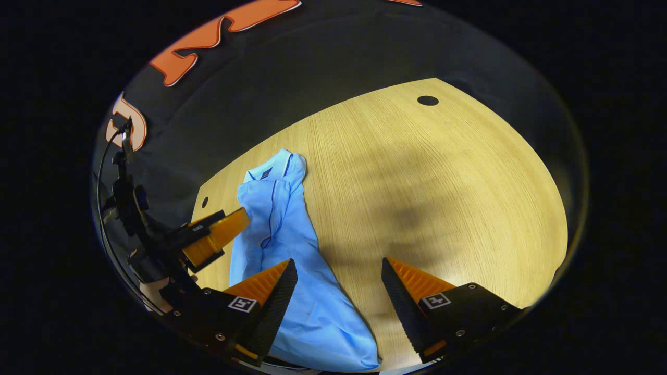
Query: What depth would a depth sensor at the camera report for the shirt seen at x=282, y=229? Answer in a sentence.
Result: I'd estimate 27.7 cm.
Query: does the point at x=272, y=100 sit further than 16 cm away from the lens
Write 1 for yes and 0 for no.
Result: 1
Query: I'm wondering how far the shirt seen at x=282, y=229 is from the point at x=241, y=178. Tell me briefly.
Result: Estimated: 28.9 cm.
Query: How far is the point at x=443, y=245 from me, looking through this camera? Tell me briefly.
Result: 16.9 cm or so.
Query: What's the camera's distance to the point at x=385, y=151? Tell me briefly.
Result: Somewhere near 28.1 cm.
Query: At what distance from the camera does the point at x=307, y=116 appear? Tell me briefly.
Result: 47.0 cm or so.
Query: how far away is the point at x=387, y=311 from the camera in this shot
Tell me briefly.
Result: Estimated at 15.3 cm.
Query: Guess how far the point at x=241, y=178 is from the lens. Tell me briefly.
Result: Roughly 45.5 cm from the viewpoint.
